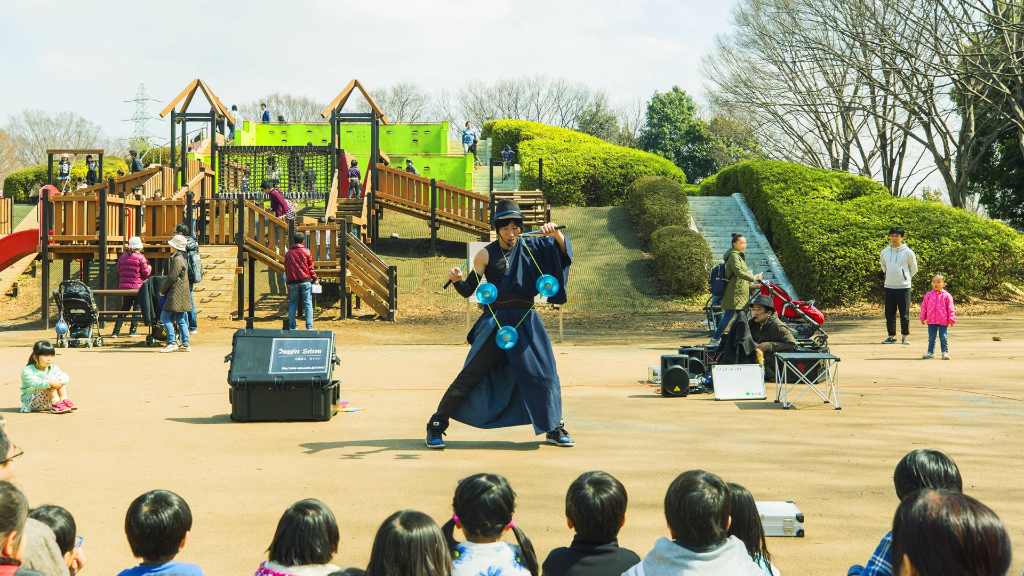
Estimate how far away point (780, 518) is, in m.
4.723
